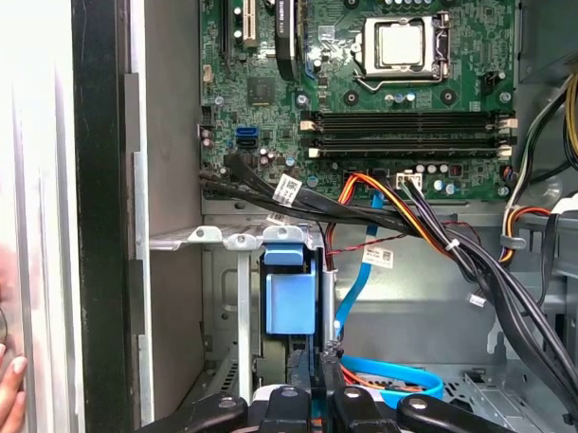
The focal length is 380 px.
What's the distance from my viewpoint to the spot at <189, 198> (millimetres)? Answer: 278 millimetres
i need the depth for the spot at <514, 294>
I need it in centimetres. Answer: 22.2 centimetres
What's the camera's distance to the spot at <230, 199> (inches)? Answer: 12.2 inches
